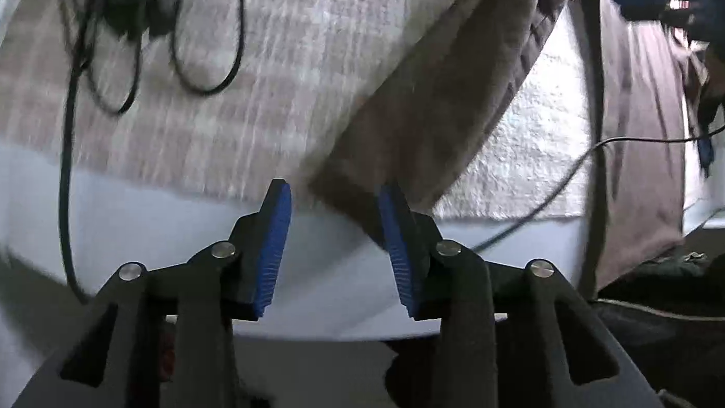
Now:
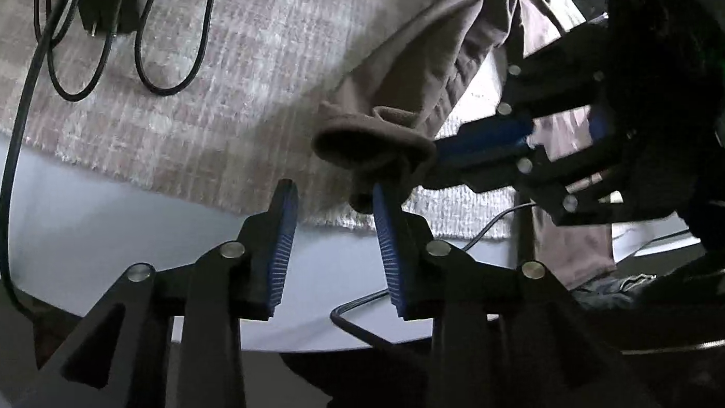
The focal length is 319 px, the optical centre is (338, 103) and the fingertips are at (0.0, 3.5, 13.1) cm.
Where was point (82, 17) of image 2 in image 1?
[114, 29]
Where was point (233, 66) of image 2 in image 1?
[280, 54]
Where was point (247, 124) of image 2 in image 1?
[299, 116]
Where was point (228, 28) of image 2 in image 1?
[269, 12]
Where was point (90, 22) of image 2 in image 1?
[121, 32]
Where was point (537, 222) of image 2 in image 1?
[611, 197]
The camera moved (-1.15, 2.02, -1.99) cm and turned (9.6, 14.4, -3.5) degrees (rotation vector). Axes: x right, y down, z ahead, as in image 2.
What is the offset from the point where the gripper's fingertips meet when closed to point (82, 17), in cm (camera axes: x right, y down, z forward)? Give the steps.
Same point in image 1: (114, 29)
Lens distortion: too large to triangulate
Estimated depth ≈ 12.9 cm
Right of the camera ≈ -14.1 cm
Down from the camera ≈ -4.7 cm
From the fingertips = (right, down, depth) − fingertips = (-14.1, -4.7, 12.9) − (0.0, 3.5, 13.1) = (-14.1, -8.2, -0.2) cm
Between the fingers? no
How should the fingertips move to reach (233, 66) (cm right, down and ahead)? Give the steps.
Same point in image 1: (280, 54)
Lens distortion: too large to triangulate
Estimated depth ≈ 18.3 cm
Right of the camera ≈ -6.3 cm
Down from the camera ≈ -2.2 cm
From the fingertips = (right, down, depth) − fingertips = (-6.3, -2.2, 18.3) − (0.0, 3.5, 13.1) = (-6.3, -5.7, 5.2) cm
Between the fingers? no
